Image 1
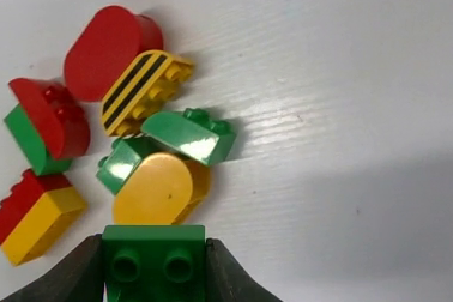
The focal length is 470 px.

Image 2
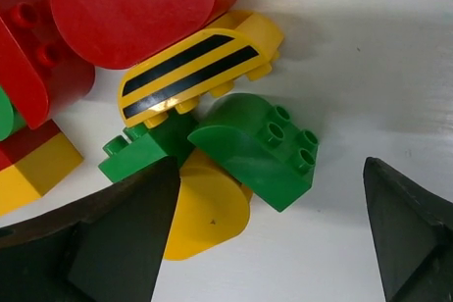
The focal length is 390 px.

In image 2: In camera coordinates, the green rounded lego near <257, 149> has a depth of 14.2 cm.
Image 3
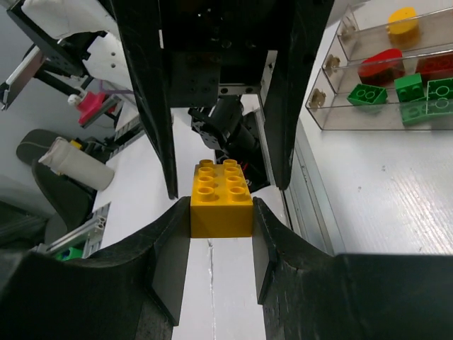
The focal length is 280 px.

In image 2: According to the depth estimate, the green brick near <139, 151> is 15.1 cm from the camera.
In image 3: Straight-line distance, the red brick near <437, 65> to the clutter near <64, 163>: 85.3 cm.
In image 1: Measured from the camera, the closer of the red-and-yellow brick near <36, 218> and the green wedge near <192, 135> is the green wedge.
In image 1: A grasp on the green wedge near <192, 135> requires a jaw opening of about 2.8 cm.
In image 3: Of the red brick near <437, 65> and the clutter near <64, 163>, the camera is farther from the clutter.
